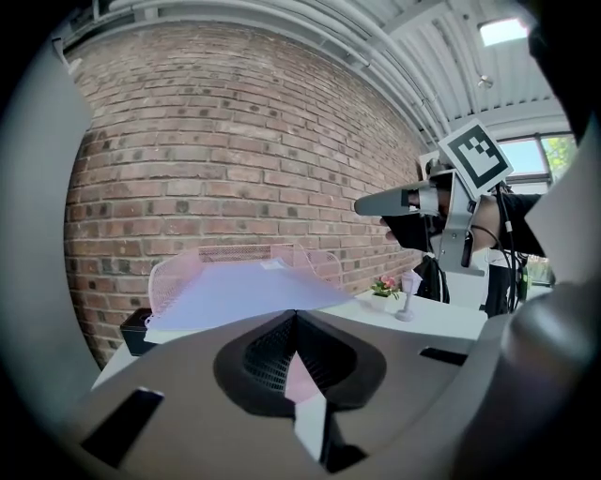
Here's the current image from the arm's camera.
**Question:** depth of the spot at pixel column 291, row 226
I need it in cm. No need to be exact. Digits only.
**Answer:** 51

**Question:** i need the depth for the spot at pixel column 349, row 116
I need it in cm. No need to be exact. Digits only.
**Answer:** 67

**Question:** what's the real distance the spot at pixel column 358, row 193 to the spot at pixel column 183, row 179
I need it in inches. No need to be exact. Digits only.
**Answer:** 29

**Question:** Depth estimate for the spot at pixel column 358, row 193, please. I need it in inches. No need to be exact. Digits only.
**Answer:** 27

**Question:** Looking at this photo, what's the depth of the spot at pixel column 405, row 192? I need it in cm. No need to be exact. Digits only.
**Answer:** 13

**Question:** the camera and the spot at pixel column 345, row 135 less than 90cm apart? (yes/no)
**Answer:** Yes

